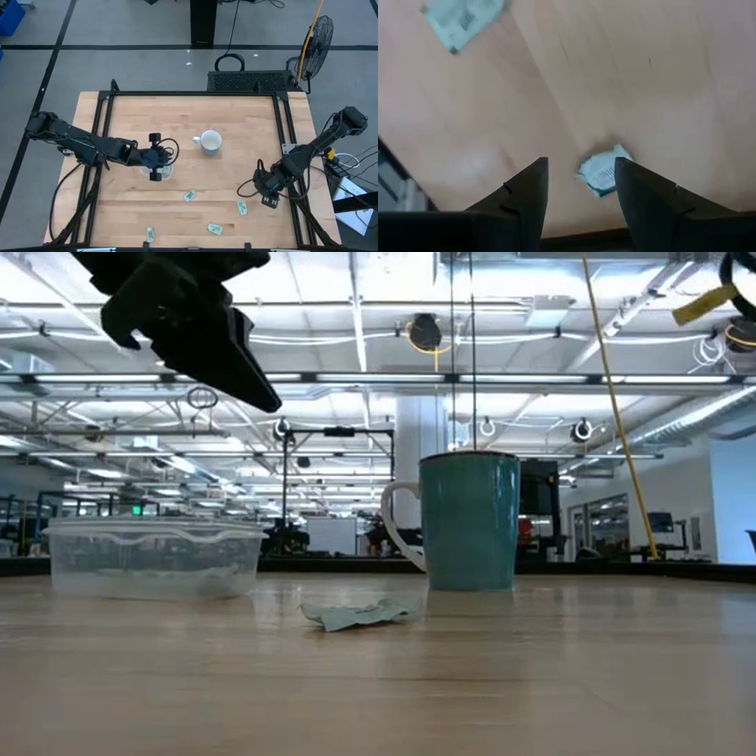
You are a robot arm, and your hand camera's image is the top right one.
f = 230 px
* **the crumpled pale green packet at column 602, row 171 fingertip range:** 2.8 in.
